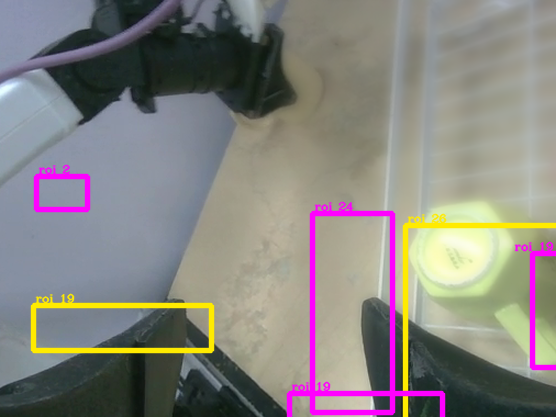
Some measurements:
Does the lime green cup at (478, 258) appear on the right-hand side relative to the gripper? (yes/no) Yes
